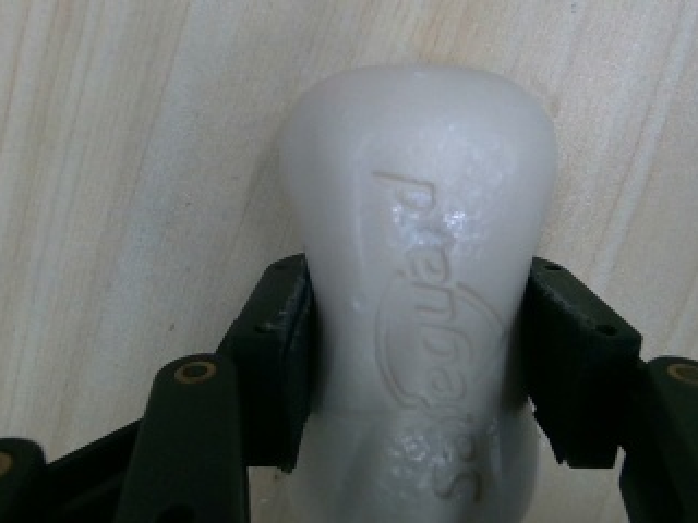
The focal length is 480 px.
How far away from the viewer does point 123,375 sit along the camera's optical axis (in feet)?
0.377

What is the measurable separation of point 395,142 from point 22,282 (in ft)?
0.315

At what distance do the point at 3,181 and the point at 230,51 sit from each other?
0.196ft

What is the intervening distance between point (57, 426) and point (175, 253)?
0.171ft

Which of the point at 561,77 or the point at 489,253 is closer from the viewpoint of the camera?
the point at 489,253

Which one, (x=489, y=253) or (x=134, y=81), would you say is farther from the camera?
(x=134, y=81)

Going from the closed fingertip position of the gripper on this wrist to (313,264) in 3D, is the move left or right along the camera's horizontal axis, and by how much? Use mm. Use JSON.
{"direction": "left", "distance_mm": 21}

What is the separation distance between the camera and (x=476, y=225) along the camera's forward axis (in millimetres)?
71

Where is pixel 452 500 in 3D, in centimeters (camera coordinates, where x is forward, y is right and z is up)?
(7.1, 1.6, -3.6)

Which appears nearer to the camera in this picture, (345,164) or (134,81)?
(345,164)

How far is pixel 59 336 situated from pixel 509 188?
0.106 m

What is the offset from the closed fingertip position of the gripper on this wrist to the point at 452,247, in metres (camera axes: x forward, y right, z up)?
(-0.043, 0.001, 0.010)

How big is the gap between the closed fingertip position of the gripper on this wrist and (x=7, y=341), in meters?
0.096

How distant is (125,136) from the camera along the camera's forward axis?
0.108 meters

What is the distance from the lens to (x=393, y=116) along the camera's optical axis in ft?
0.235

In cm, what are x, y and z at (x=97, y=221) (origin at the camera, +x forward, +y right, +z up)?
(11.1, -5.7, 0.9)

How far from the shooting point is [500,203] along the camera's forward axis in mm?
72

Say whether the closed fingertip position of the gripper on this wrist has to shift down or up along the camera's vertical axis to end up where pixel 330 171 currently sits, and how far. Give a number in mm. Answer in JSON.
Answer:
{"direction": "up", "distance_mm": 21}

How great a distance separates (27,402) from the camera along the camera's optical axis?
11.7cm

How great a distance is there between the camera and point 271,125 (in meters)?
0.106

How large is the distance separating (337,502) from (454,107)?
0.212 ft

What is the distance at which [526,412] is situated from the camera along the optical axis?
8.2 cm

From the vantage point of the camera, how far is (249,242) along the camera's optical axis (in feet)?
0.360

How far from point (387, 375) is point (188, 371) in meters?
0.029

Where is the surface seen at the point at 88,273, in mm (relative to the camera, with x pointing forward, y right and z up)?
(112, -60, -3)
